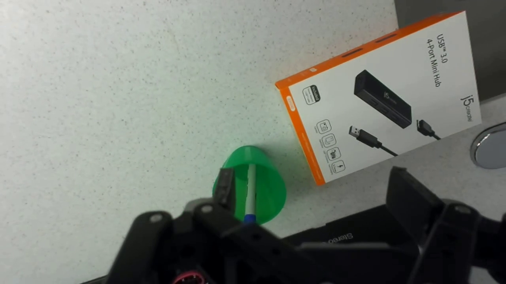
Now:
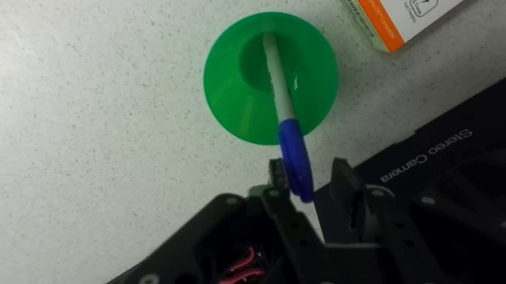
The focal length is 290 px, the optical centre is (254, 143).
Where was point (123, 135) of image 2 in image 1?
[137, 182]
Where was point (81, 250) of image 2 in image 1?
[67, 255]
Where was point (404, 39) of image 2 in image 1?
[325, 181]
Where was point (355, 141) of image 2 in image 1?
[289, 221]
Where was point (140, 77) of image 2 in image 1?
[164, 151]
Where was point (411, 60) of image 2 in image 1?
[331, 184]
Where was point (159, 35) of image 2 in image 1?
[186, 131]
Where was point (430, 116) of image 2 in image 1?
[336, 217]
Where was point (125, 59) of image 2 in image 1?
[158, 138]
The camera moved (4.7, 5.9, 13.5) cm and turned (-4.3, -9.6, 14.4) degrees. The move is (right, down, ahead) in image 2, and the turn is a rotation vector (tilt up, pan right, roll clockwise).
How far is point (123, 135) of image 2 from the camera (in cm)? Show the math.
In image 1: (137, 182)
Lens distortion: small
With the camera's turn undone = (137, 182) rotated by (4.3, 9.6, -14.4) degrees = (201, 179)
Disparity in x = 201 - 123 = 78 px
Pixels from centre = 201 - 254 = -53 px
Depth = (focal length × move right - pixels from centre × move ahead) / disparity = (290 × 4.7 - (-53) × 13.5) / 78 = (1363 - (-715.5)) / 78 = 2078.5 / 78 = 26.6 cm
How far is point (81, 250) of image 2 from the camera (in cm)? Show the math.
In image 1: (67, 255)
Lens distortion: small
With the camera's turn undone = (67, 255) rotated by (4.3, 9.6, -14.4) degrees = (160, 256)
Disparity in x = 160 - 81 = 79 px
Pixels from centre = 160 - 254 = -94 px
Depth = (focal length × move right - pixels from centre × move ahead) / disparity = (290 × 4.7 - (-94) × 13.5) / 79 = (1363 - (-1269)) / 79 = 2632 / 79 = 33.3 cm
